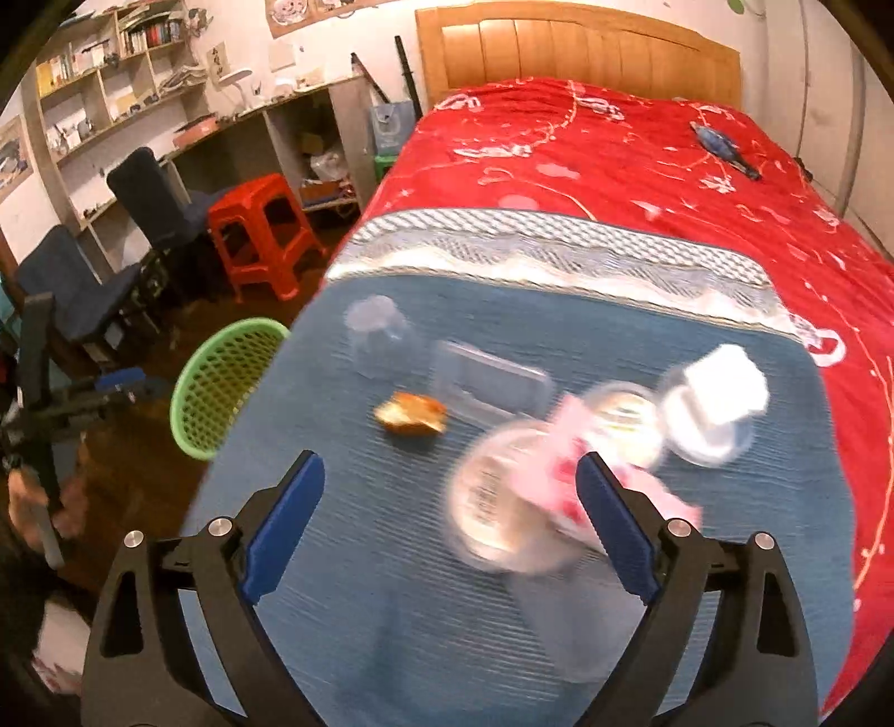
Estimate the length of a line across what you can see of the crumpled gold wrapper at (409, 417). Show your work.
Physical size ≈ 3.0 cm
Edge pixels: (407, 434), (413, 394)
Apparent size = √((413 − 407)² + (434 − 394)²) = 40 px
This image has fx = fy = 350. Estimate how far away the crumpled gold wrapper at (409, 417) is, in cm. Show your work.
Depth = focal length × physical size ÷ apparent size = 350 × 3.0 ÷ 40 = 26.2 cm
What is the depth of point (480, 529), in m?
0.182
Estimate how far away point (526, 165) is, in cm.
61.2
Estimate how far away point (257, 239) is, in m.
1.096
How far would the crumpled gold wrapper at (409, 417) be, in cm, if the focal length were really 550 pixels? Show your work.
Depth = focal length × physical size ÷ apparent size = 550 × 3.0 ÷ 40 = 41.2 cm
